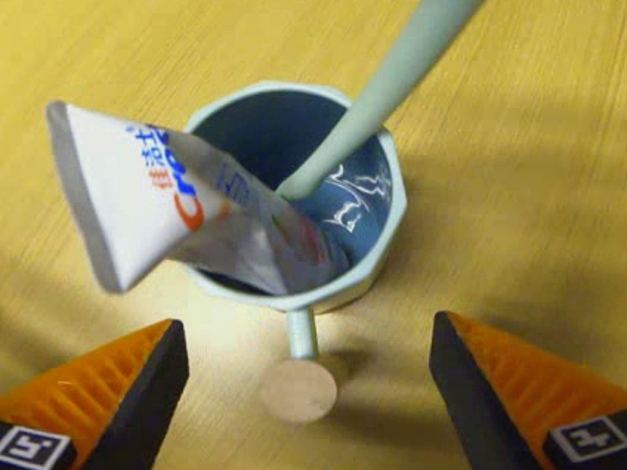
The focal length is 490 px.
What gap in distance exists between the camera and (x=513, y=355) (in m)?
0.123

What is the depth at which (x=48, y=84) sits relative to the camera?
0.282 meters

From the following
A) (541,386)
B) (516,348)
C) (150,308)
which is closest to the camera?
(541,386)

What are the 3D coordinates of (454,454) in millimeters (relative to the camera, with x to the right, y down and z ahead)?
(69, 130, 210)

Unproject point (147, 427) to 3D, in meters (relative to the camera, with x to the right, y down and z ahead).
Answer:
(-0.042, 0.060, 0.110)

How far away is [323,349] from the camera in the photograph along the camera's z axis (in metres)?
0.231

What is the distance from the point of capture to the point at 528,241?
22.4 centimetres

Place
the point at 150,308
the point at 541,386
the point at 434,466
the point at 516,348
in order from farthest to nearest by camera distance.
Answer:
the point at 150,308
the point at 434,466
the point at 516,348
the point at 541,386

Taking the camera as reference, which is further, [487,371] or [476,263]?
[476,263]

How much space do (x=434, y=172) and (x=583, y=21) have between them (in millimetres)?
156

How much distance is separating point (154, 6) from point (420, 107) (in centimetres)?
20.4

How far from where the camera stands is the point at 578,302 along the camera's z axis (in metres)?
0.214

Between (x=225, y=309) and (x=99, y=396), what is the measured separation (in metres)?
0.136

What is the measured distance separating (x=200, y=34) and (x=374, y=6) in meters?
0.115

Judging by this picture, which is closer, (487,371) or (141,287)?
(487,371)

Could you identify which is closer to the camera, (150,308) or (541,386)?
(541,386)

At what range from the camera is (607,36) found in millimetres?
233

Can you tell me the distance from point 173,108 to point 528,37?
22.2cm

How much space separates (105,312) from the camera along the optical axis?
0.248 metres

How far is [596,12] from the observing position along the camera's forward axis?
0.237 meters

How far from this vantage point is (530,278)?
0.723 feet

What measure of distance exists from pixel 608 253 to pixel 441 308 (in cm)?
9.4

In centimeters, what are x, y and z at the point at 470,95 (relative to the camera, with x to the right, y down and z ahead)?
(8.8, -8.4, 24.1)
